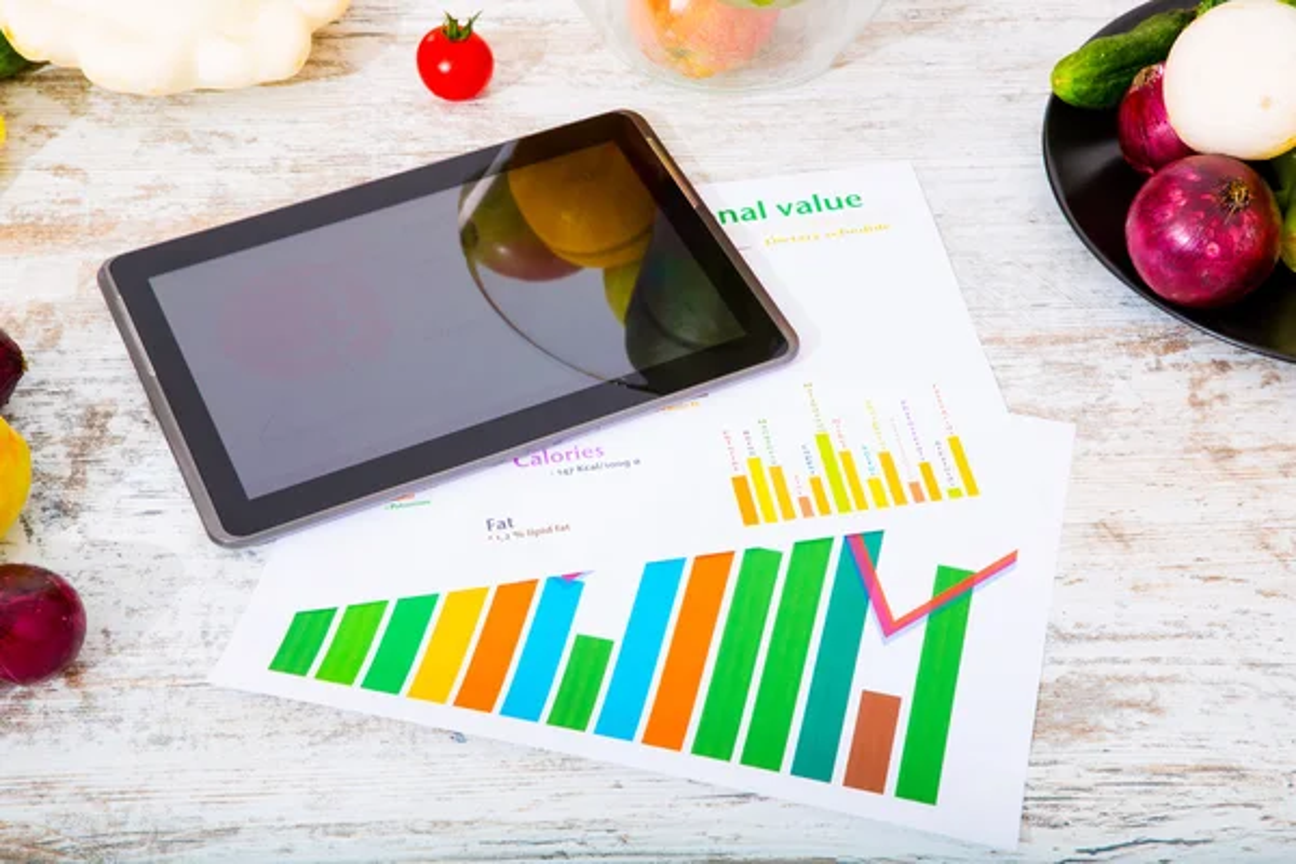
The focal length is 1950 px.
Quick check: the vegetable on plate near column 1204, row 232 wider than 4.5 centimetres? Return a boolean. Answer: True
Which is closer to the camera if you compare the red tomato near column 456, row 61 and the printed chart paper near column 724, row 653? Answer: The printed chart paper.
how big is the tablet computer near column 437, row 320 lengthwise
I need it in centimeters. A rough figure will do. Answer: 25 centimetres.
How long is the white paper sheet near column 705, row 502 at its longest point? I need it in centimeters. A rough figure will do. Answer: 35 centimetres.
Can u tell how long the printed chart paper near column 724, row 653 is
I need it in centimeters. A rough figure will do. Answer: 31 centimetres.
The red tomato near column 456, row 61 — how wide is it in reality? I need it in centimeters. A rough figure will do. Answer: 3 centimetres.
Determine whether the white paper sheet near column 705, row 502 is wider than 10 centimetres. Return a boolean. Answer: True
Camera distance of the tablet computer near column 437, row 320? I need it in centimeters. A rough figure will do. Answer: 81 centimetres.
